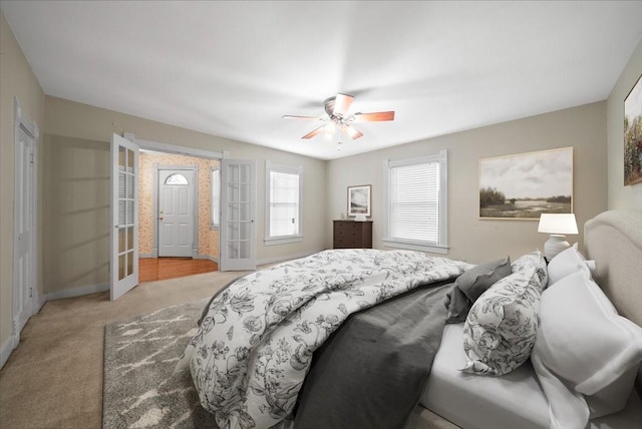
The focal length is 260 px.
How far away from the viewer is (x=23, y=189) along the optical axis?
2.47 metres

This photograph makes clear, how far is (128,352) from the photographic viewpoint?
2037mm

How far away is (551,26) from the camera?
192cm

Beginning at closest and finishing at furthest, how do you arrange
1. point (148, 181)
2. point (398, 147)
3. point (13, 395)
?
point (13, 395)
point (398, 147)
point (148, 181)

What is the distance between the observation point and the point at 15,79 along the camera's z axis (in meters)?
2.17

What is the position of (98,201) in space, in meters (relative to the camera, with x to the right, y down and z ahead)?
(-2.97, -0.17, 3.51)

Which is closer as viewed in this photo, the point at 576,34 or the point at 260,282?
the point at 260,282

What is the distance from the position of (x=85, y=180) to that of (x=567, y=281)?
4772 mm

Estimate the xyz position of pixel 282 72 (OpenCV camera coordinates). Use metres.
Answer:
(-0.37, -1.37, 2.53)

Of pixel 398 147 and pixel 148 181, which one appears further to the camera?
pixel 148 181

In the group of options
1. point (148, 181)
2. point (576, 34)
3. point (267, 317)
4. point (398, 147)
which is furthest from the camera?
point (148, 181)

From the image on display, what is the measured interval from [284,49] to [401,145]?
343 centimetres

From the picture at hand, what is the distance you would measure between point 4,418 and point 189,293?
6.86ft

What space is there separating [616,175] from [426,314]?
3.15 metres

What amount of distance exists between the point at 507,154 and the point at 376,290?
3.64m

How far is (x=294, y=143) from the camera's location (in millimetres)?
5039

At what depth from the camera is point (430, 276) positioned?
5.65ft

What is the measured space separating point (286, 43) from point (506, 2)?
5.04 ft

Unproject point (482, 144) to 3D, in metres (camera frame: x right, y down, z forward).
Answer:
(2.49, -1.08, 4.06)

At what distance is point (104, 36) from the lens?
2.07 meters

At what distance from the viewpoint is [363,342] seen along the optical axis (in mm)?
1101

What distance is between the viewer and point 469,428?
0.90m
